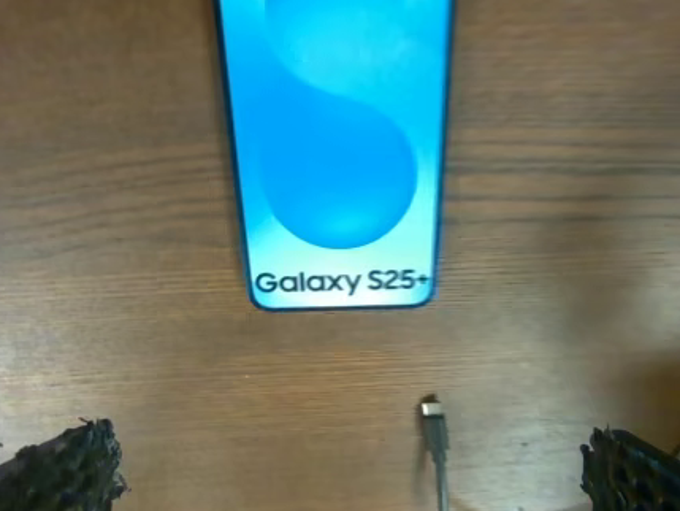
With depth held fixed, what translation aligns the gripper with the phone at (333, 48) (cm)?
=> left: 0.8 centimeters, up: 6.4 centimeters
how far do I still have to push forward to be even with the phone at (333, 48)
(Unit: cm)
=> 11.0 centimeters
